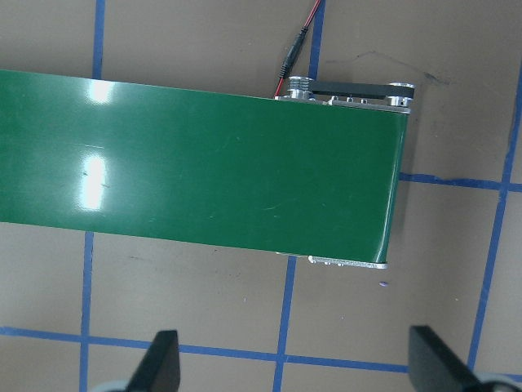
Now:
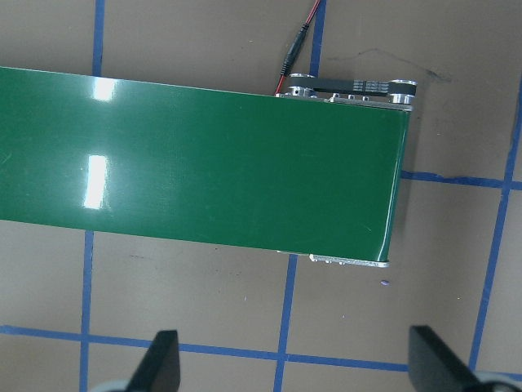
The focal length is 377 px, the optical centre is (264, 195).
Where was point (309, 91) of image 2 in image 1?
[308, 94]
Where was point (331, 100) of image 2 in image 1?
[330, 103]
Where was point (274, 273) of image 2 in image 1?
[273, 274]
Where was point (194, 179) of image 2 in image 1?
[194, 181]
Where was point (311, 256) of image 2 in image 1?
[310, 257]
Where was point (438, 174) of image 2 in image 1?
[436, 176]
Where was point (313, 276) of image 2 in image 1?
[312, 277]
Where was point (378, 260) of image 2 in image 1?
[377, 261]
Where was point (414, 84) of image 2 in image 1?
[412, 87]
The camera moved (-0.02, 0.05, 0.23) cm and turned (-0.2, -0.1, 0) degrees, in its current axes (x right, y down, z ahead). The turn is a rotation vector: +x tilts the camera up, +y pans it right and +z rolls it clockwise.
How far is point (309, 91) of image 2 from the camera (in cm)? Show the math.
Same point in image 1: (308, 94)
Lens distortion: small
With the camera's turn undone = (308, 94) rotated by (0.2, 0.1, 0) degrees = (309, 93)
Parallax in y = 93 - 91 = 2 px, too small to triangulate
Estimated depth ~ 37.6 cm
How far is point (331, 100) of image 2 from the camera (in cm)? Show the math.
Same point in image 1: (330, 103)
Lens distortion: small
With the camera's turn undone = (330, 103) rotated by (0.2, 0.1, 0) degrees = (331, 102)
Parallax in y = 102 - 100 = 2 px, too small to triangulate
Estimated depth ~ 35.8 cm
